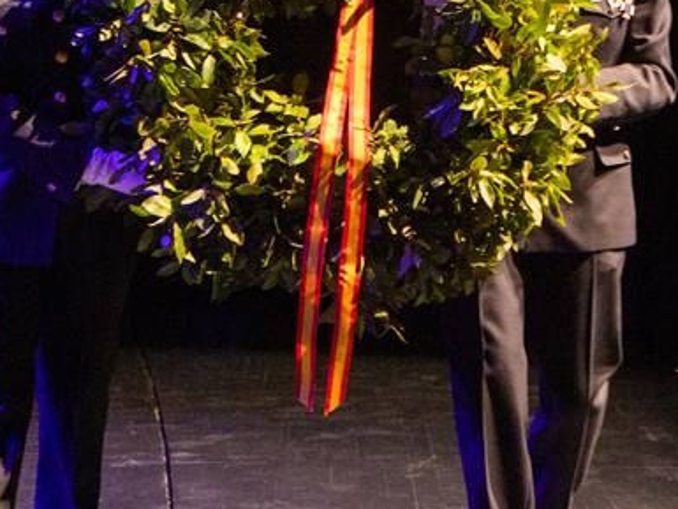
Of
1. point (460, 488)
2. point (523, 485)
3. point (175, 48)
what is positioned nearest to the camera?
point (175, 48)

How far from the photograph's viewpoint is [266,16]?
259cm

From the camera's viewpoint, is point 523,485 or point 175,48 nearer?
point 175,48

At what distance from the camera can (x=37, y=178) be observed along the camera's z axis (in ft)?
9.19

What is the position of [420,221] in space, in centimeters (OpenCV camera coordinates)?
(13, -5, 261)

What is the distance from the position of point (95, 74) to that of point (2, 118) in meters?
0.22

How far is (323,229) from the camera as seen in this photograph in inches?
101

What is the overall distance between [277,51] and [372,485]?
6.25 feet

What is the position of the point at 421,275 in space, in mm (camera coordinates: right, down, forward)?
(133, 33, 2621)

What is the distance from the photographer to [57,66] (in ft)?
9.24

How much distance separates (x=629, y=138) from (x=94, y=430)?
4545 mm

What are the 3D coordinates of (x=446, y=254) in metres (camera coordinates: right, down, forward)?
(0.17, 0.00, 2.61)

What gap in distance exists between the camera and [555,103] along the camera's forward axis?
8.65 feet

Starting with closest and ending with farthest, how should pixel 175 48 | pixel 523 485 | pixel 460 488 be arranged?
1. pixel 175 48
2. pixel 523 485
3. pixel 460 488

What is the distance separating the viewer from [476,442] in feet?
9.64

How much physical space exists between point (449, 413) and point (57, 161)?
2704 mm

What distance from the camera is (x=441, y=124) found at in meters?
2.57

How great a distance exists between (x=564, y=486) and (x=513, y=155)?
36.8 inches

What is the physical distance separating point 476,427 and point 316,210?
24.2 inches

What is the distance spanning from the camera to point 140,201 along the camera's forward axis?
257 centimetres

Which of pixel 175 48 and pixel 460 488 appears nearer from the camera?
pixel 175 48

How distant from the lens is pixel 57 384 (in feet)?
9.61
